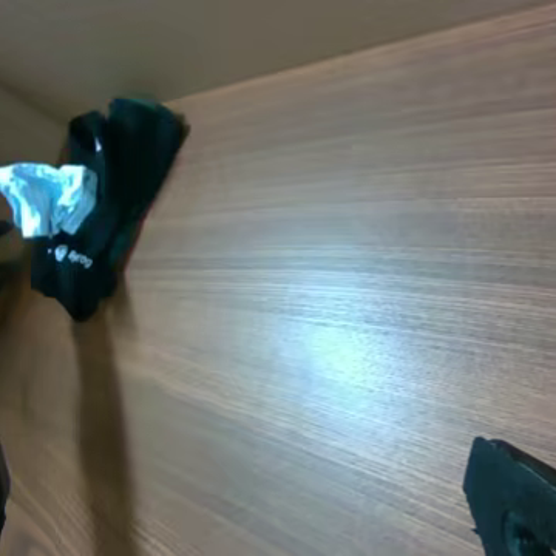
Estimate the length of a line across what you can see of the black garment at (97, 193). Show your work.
Real size ≈ 28.8 cm
Edge pixels: (50, 296), (140, 101)
Apparent size = √((140 − 50)² + (296 − 101)²) = 215 px
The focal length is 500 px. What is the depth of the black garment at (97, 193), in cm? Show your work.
Depth = focal length × real size ÷ apparent size = 500 × 28.8 ÷ 215 = 67.0 cm
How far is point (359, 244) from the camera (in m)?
0.430
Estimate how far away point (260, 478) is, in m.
0.420
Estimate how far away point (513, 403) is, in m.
0.315
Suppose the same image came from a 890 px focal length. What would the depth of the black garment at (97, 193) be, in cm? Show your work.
Depth = focal length × real size ÷ apparent size = 890 × 28.8 ÷ 215 = 119.2 cm
